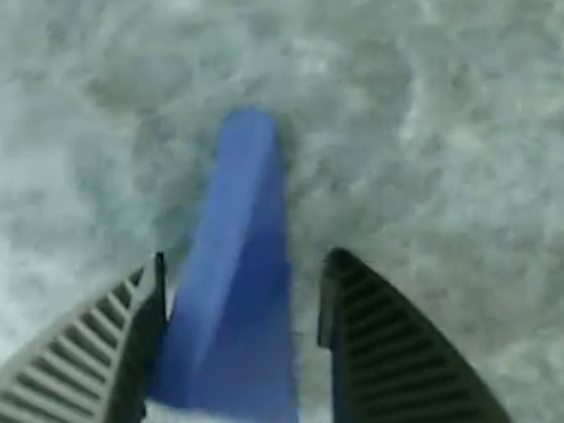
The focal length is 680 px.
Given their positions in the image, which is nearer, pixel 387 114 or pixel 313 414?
pixel 387 114

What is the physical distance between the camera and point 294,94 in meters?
0.114

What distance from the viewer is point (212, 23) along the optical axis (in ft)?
0.353

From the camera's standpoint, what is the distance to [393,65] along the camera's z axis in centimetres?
11.3

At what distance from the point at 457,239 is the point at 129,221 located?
6.0 cm

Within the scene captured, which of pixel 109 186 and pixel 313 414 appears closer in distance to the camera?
pixel 109 186

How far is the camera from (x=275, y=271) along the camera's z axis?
120 millimetres

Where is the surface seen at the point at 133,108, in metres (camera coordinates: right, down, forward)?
(-0.025, -0.017, 0.113)

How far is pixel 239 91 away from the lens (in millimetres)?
113

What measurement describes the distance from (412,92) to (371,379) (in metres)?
0.048

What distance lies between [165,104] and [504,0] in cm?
5.7

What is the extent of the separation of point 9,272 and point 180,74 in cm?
5.0

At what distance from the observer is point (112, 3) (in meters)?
0.105

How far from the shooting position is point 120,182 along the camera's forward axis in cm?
11.8

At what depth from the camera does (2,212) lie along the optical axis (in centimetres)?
11.9

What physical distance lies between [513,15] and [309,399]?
0.082 metres

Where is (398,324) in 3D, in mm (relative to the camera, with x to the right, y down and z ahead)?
(18, 17, 107)

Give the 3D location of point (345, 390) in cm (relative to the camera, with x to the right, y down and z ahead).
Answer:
(0.9, 2.4, 9.4)

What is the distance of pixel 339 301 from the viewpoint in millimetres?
113

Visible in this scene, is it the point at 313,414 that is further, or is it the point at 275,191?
the point at 313,414

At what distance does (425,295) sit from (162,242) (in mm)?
51
